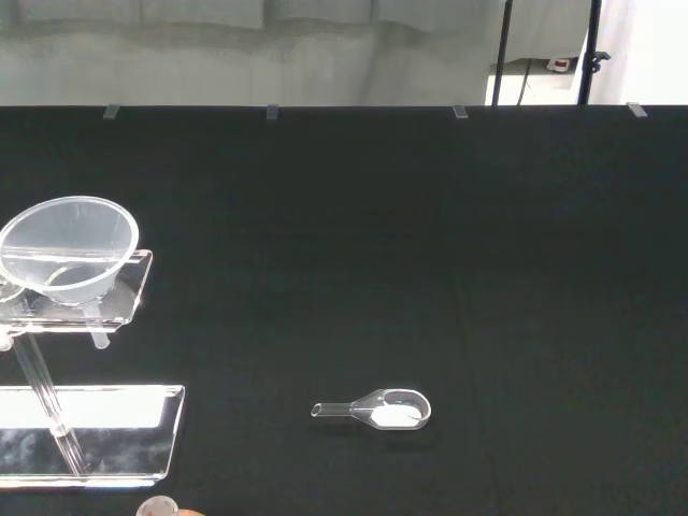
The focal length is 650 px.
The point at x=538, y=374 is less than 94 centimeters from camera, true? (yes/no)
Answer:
yes
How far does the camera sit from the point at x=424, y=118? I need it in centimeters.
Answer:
103.1
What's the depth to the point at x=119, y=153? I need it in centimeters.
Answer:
93.4
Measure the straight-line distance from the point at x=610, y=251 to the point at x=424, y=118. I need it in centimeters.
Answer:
37.4
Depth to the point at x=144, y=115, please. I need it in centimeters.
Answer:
101.6
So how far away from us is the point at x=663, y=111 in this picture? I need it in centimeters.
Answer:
106.5
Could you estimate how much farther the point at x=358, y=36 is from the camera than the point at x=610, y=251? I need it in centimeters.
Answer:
35.1
